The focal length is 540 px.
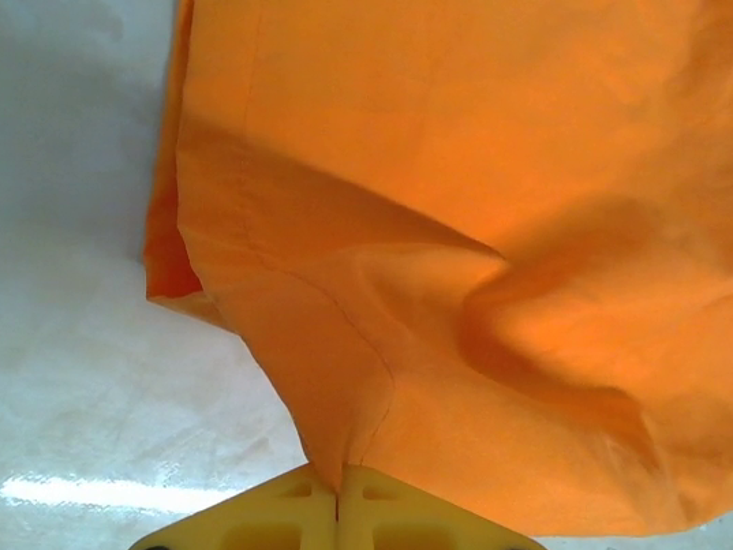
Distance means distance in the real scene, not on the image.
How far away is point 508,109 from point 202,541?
181 mm

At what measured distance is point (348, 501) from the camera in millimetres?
75

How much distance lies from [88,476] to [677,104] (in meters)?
0.265

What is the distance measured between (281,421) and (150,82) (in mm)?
109

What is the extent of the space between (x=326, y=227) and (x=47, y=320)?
84 mm

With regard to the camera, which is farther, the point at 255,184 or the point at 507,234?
the point at 507,234

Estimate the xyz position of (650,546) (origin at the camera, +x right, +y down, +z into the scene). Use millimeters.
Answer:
(141, 135, 268)

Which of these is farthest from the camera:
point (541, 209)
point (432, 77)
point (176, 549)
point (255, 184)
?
point (541, 209)

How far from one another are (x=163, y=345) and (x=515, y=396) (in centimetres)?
12.5

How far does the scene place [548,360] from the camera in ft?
0.691

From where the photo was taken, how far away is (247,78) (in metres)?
0.158

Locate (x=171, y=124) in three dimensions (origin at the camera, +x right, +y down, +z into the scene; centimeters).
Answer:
(-5.5, -4.2, 14.8)

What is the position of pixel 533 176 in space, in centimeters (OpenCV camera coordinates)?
(6.3, -3.7, 20.8)

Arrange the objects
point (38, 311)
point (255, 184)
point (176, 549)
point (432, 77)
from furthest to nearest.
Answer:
point (432, 77)
point (255, 184)
point (38, 311)
point (176, 549)

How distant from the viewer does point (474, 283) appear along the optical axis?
19.5 centimetres

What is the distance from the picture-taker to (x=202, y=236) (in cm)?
14.9

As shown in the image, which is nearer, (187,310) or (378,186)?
(187,310)

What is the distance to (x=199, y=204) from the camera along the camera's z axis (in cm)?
15.1

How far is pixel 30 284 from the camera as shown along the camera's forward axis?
136 mm

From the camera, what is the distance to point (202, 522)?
0.224 feet

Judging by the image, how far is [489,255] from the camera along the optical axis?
198mm

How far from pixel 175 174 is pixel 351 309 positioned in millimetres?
64
